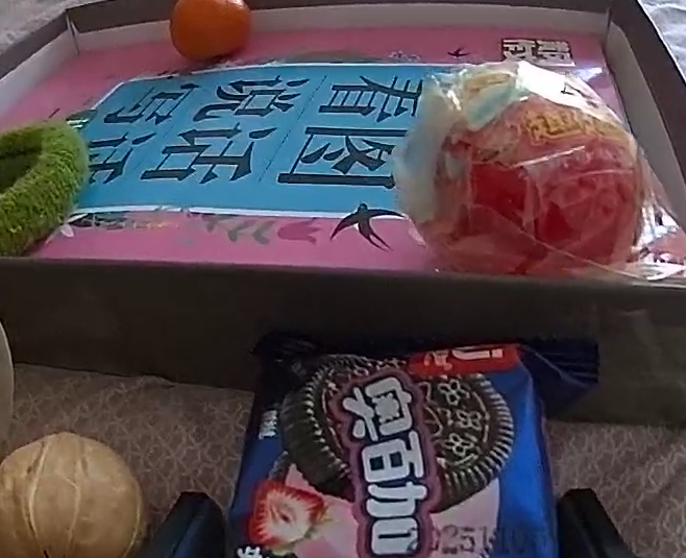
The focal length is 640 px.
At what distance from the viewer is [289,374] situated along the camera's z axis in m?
0.114

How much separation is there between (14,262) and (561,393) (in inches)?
4.66

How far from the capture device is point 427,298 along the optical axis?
4.45 inches

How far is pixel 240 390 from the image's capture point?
0.141 meters

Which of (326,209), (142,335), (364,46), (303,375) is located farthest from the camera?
(364,46)

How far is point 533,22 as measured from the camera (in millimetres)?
278

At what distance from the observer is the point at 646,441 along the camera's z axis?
11.8 cm

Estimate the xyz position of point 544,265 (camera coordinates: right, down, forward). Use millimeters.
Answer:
(35, -3, 109)

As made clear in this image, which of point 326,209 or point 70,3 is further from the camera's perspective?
point 70,3

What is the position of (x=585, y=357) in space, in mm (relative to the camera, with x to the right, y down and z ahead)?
(44, 14, 110)

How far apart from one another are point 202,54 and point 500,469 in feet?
0.836

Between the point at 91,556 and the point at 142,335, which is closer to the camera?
the point at 91,556

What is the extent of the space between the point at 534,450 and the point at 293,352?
48 millimetres

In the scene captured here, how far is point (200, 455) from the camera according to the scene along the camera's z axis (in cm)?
12.7

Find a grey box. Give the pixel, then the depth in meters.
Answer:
(353, 318), 0.120 meters

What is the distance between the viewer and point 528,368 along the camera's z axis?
0.106m

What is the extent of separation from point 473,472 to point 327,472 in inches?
0.88

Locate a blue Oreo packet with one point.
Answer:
(396, 504)

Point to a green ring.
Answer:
[11,183]

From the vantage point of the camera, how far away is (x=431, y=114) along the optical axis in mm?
130

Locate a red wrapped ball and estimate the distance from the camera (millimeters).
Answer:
(531, 183), 106 millimeters
